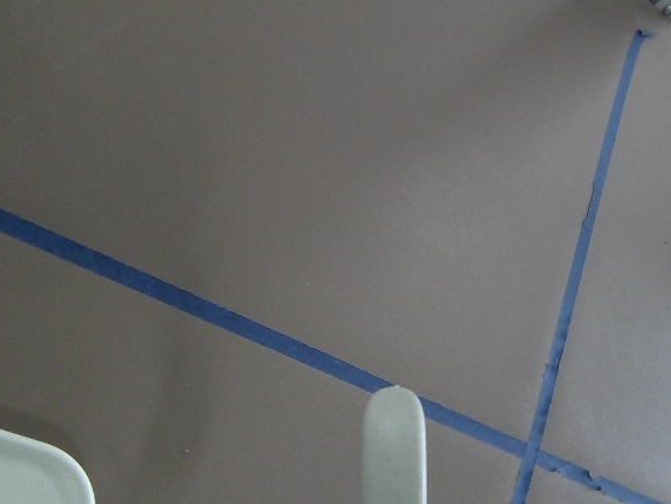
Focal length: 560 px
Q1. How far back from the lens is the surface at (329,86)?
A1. The camera is separated from the surface at (329,86) by 33.7 centimeters.

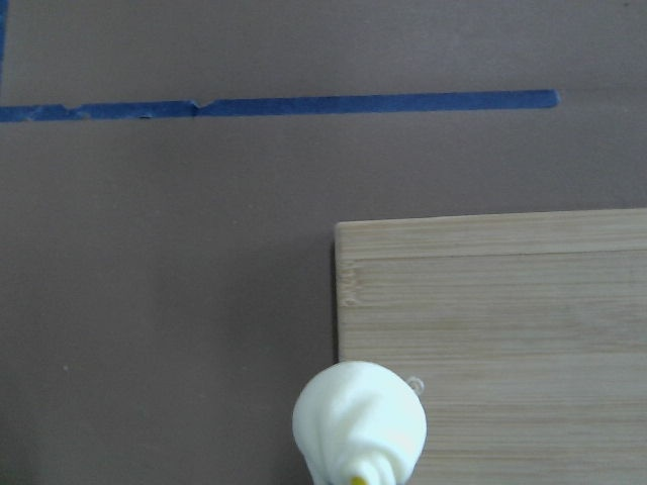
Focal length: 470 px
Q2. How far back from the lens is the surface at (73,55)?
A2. The camera is separated from the surface at (73,55) by 28.0 centimeters.

